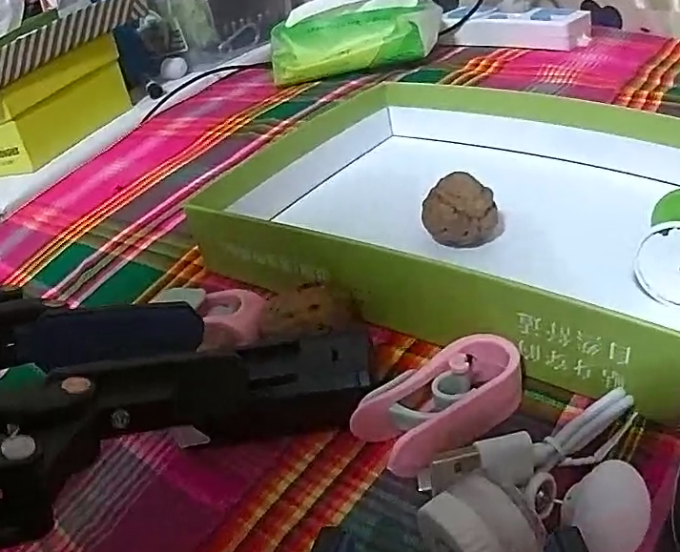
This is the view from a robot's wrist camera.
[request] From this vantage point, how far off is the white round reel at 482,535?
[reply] 4.2 inches
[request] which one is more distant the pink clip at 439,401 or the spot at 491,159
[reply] The spot at 491,159
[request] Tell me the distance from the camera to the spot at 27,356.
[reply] 6.2 inches
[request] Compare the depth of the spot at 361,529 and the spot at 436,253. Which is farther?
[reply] The spot at 436,253
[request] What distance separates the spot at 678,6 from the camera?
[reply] 18.3 inches
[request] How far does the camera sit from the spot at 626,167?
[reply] 10.0 inches
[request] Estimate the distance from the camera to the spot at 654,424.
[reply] 5.6 inches
